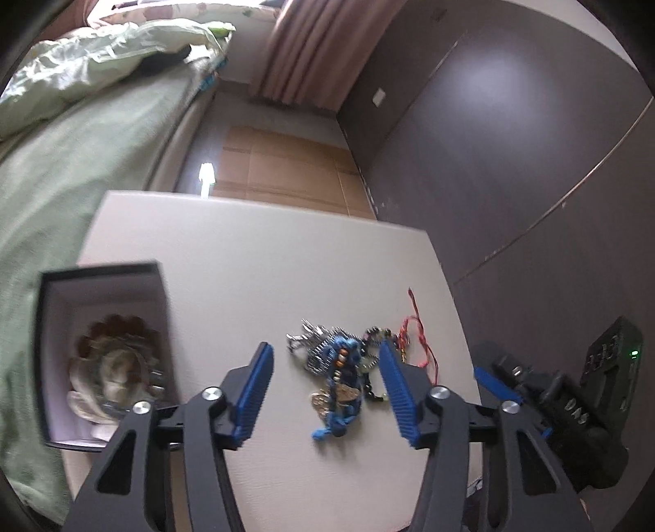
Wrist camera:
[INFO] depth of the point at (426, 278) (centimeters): 32
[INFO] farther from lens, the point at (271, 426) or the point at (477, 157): point at (477, 157)
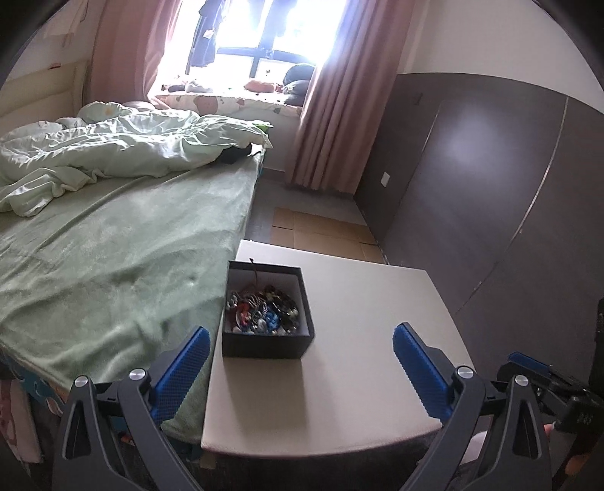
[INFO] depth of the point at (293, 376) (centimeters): 26
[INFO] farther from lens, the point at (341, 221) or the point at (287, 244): point at (341, 221)
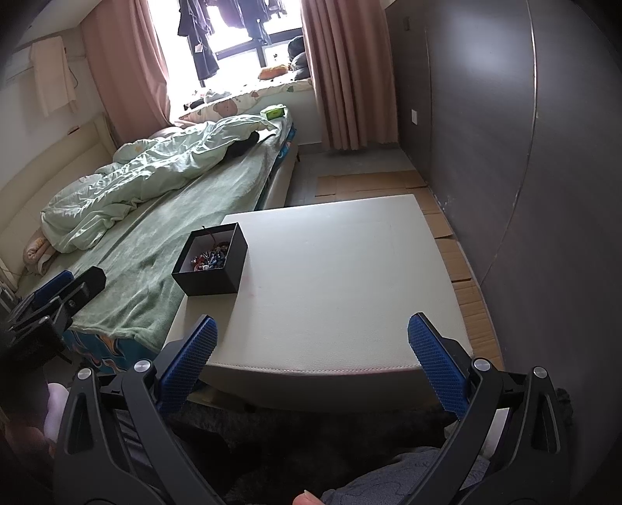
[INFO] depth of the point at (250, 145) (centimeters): 95
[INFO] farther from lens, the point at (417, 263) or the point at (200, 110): point at (200, 110)
